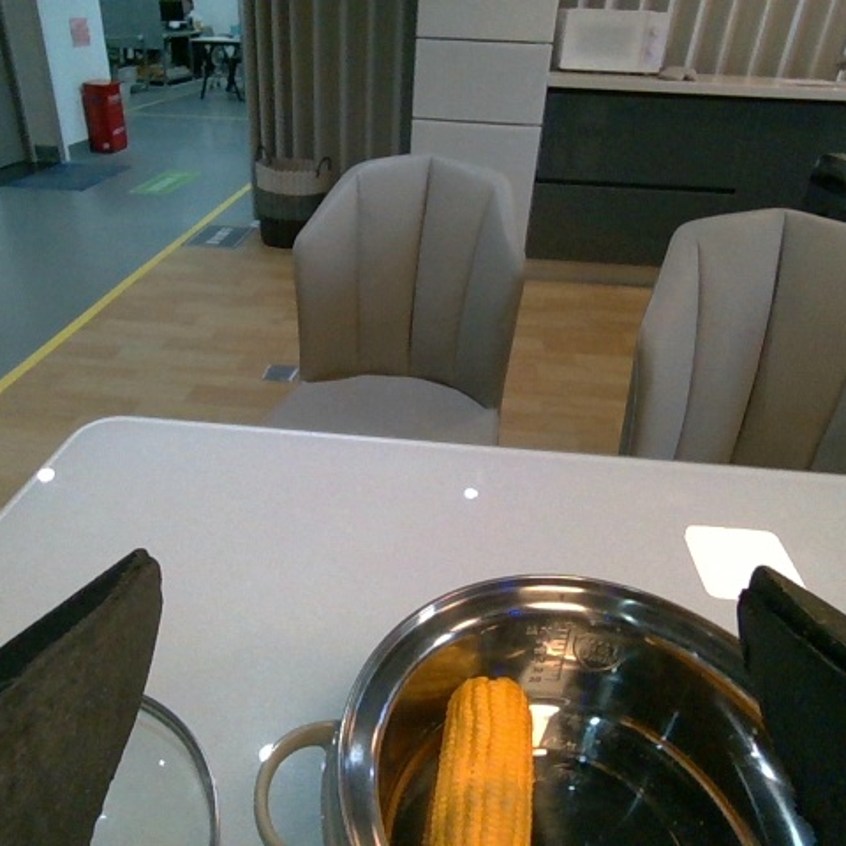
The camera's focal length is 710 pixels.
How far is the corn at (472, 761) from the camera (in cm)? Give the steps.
Physical size ≈ 4.6 cm
Edges: (439, 760), (530, 764)
Size in pixels = √((530 − 439)² + (764 − 760)²) = 91 px
Distance from the camera = focal length × physical size / size in pixels = 710 × 4.6 / 91 = 35.9 cm
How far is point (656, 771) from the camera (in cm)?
39.8
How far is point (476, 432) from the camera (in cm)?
138.4
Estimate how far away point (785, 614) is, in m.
0.090
